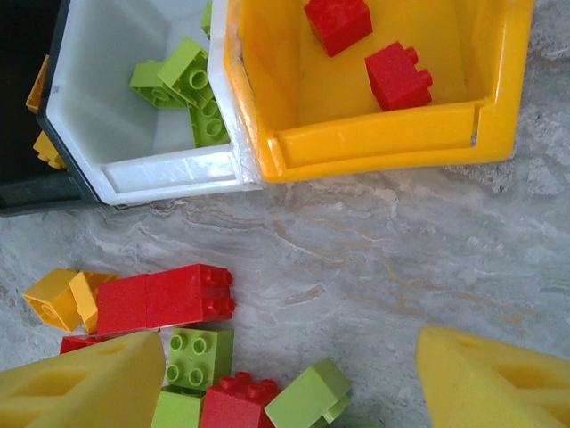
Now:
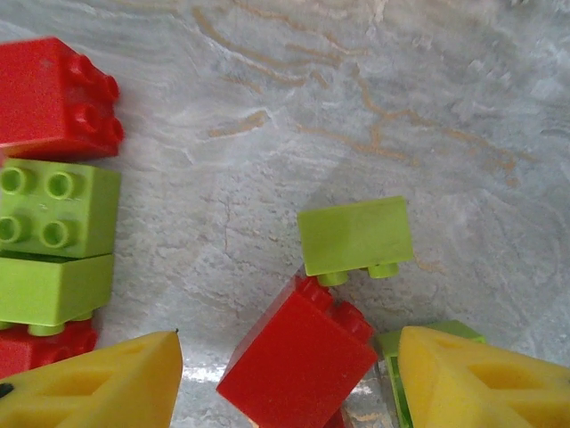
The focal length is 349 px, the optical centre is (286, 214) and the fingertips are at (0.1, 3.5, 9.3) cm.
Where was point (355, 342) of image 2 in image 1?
out of view
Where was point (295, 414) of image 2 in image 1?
out of view
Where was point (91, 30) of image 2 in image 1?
[217, 241]
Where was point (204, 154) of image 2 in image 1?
[283, 317]
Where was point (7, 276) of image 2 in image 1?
[171, 405]
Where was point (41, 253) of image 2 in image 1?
[189, 388]
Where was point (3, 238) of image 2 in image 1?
[170, 378]
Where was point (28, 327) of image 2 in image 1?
out of view
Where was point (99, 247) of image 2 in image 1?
[220, 383]
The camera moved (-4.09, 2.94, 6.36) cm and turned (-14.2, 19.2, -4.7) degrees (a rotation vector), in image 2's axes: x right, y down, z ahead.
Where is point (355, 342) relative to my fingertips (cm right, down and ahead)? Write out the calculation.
Same point in image 1: out of view, so can't triangulate
Depth ≈ 10.1 cm
Right of the camera = (x - centre x) * depth / focal length = (355 - 286) * 10.1 / 349 = 2.0 cm
Down from the camera = (y - centre y) * depth / focal length = (342 - 214) * 10.1 / 349 = 3.7 cm
Offset = (right, down, depth) - fingertips = (2.0, 3.7, 10.1) - (0.1, 3.5, 9.3) = (1.9, 0.2, 0.8) cm
Would the fingertips close on that exact spot? maybe
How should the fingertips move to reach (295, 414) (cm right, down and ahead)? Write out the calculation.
Same point in image 1: out of view, so can't triangulate
Depth ≈ 10.2 cm
Right of the camera = (x - centre x) * depth / focal length = (295 - 286) * 10.2 / 349 = 0.3 cm
Down from the camera = (y - centre y) * depth / focal length = (414 - 214) * 10.2 / 349 = 5.8 cm
Offset = (right, down, depth) - fingertips = (0.3, 5.8, 10.2) - (0.1, 3.5, 9.3) = (0.2, 2.3, 0.9) cm
Would the fingertips close on that exact spot? no
